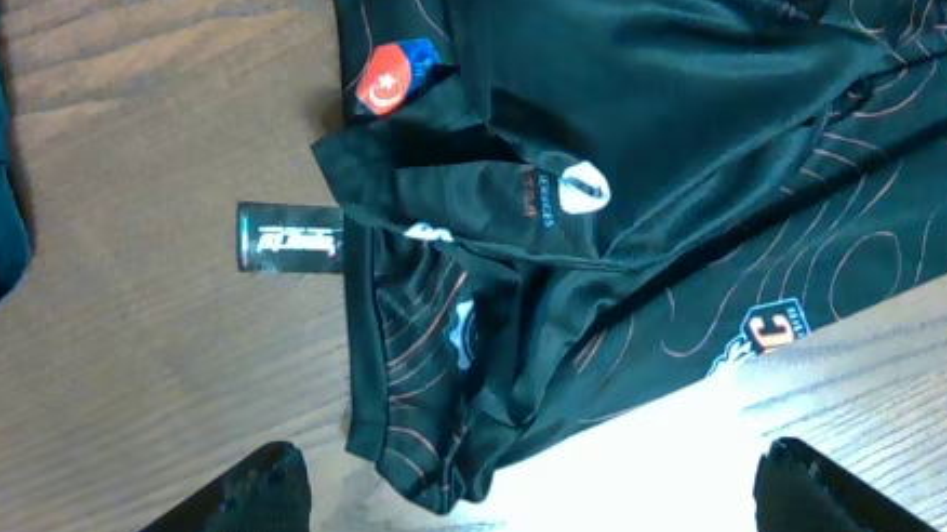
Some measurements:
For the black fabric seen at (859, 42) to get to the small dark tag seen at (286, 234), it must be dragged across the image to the left.
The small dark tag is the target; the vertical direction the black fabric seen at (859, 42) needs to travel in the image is down.
